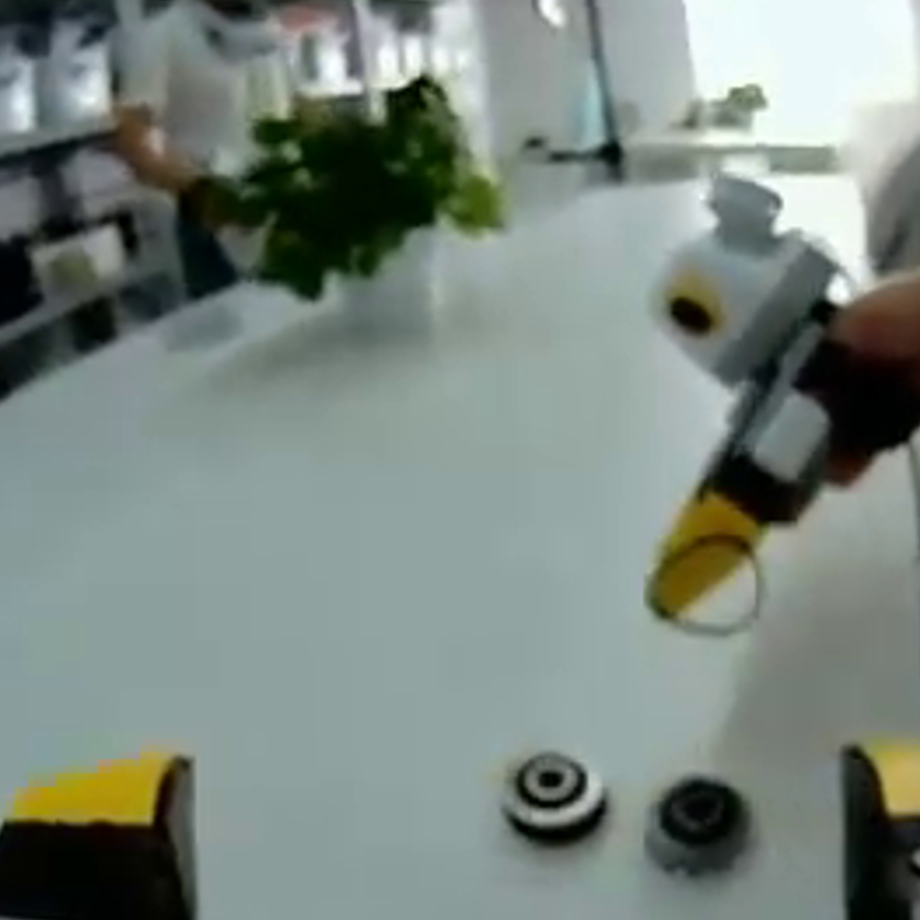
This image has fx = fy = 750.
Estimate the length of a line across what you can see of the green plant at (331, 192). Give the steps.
Actual size ≈ 29.5 cm
Edge pixels: (242, 226), (462, 144)
Size in the image = √((462 - 242)² + (226 - 144)²) = 235 px
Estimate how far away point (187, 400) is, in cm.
83.6
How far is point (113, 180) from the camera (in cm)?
270.7
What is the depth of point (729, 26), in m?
4.608
